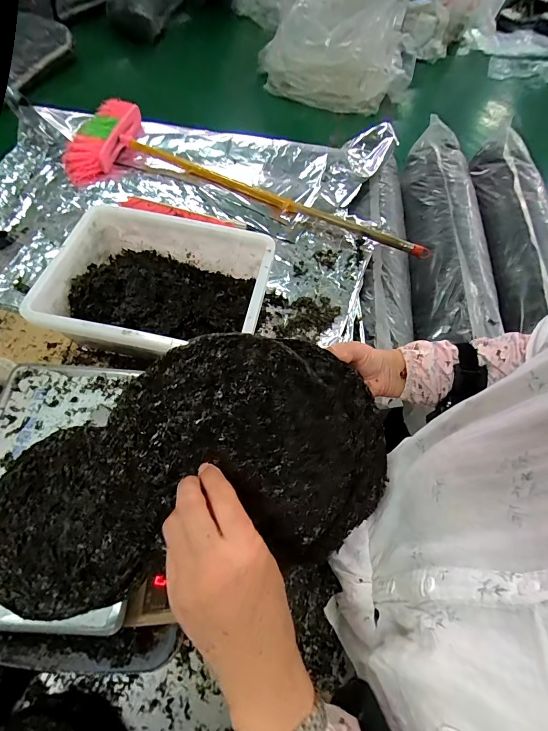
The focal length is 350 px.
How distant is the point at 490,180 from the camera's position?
1.098 m

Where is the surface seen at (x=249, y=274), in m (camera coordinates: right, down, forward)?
(-0.051, -0.191, 0.729)

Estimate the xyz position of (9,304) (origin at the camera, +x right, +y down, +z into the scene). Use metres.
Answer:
(-0.521, -0.120, 0.681)

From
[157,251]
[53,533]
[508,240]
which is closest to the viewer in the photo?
[53,533]

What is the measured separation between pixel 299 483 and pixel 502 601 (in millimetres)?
152

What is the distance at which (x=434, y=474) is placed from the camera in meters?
0.267

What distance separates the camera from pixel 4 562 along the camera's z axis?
394 mm

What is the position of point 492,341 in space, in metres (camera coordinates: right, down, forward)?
(0.255, -0.028, 0.402)

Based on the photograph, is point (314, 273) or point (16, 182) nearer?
point (314, 273)

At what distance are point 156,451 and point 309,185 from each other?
0.854 meters

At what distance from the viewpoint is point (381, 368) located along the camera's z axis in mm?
400

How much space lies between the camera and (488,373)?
0.394 meters

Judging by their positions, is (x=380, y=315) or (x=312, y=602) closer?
(x=312, y=602)

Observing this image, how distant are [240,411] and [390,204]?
34.93 inches

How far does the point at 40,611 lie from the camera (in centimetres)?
37.8

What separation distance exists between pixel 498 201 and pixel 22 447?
1.268 m

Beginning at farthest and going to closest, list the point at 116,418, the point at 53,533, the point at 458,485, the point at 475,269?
1. the point at 475,269
2. the point at 53,533
3. the point at 116,418
4. the point at 458,485

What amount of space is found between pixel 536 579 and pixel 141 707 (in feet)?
2.328

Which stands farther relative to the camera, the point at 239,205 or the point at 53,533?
the point at 239,205

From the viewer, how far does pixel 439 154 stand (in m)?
1.041

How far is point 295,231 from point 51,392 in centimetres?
63.4

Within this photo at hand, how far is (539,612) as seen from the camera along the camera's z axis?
0.174m

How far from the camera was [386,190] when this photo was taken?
3.161ft
